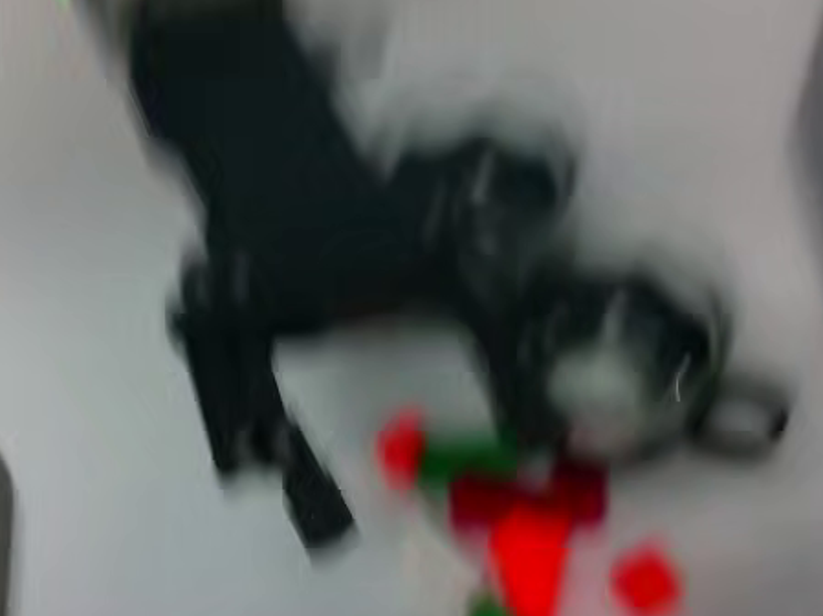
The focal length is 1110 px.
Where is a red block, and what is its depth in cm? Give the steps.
Pixel: (646, 585)
Opposite edges: (628, 552), (665, 615)
Apparent size = √((665 - 628)² + (615 - 552)²) = 73 px
True size ≈ 2.2 cm
Depth = focal length · true size / apparent size = 1110 · 2.2 / 73 = 33.5 cm
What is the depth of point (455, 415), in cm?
39.2
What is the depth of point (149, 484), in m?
0.396
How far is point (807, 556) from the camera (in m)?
0.352
